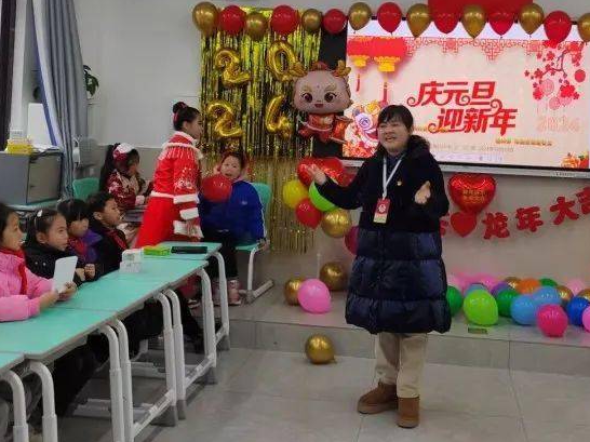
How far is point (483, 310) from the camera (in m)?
4.984
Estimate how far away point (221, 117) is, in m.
5.961
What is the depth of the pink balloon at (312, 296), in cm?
513.7
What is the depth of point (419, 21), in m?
5.719
